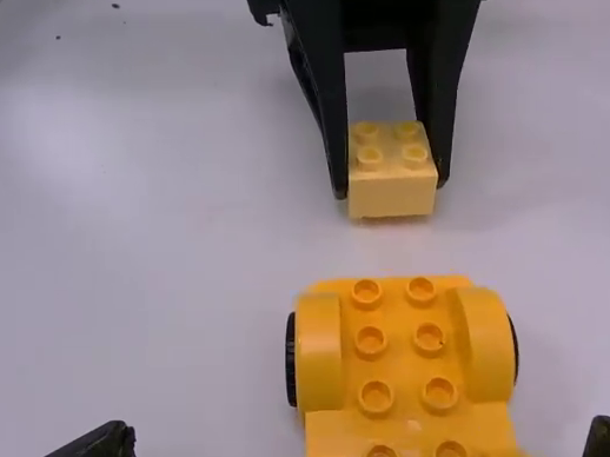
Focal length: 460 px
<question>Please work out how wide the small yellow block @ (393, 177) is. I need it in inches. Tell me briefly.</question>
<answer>A grasp on the small yellow block @ (393, 177) requires a jaw opening of about 1.2 in.</answer>
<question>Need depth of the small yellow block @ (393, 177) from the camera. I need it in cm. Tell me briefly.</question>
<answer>Along the camera's viewing axis, the small yellow block @ (393, 177) is 16.3 cm out.</answer>
